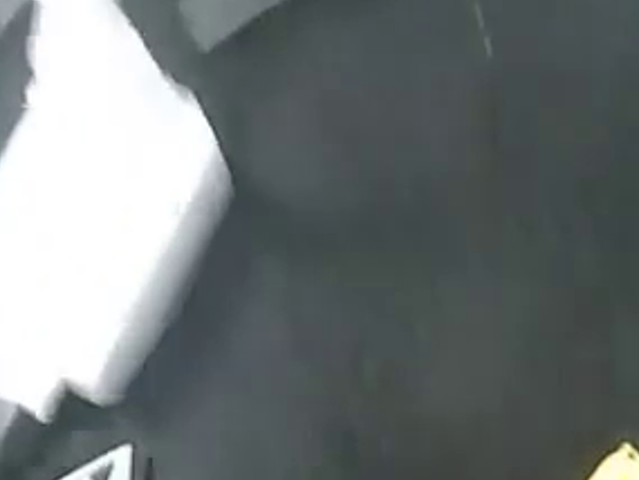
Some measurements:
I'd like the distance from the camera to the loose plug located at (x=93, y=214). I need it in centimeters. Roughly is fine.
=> 17cm.
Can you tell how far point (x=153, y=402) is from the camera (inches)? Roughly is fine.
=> 7in.
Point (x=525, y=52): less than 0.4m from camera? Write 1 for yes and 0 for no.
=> 1
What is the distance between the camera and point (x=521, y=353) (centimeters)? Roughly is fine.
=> 17cm.
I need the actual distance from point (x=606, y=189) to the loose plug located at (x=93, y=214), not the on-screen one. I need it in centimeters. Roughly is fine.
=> 9cm.
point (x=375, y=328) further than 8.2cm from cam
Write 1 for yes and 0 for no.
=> 1
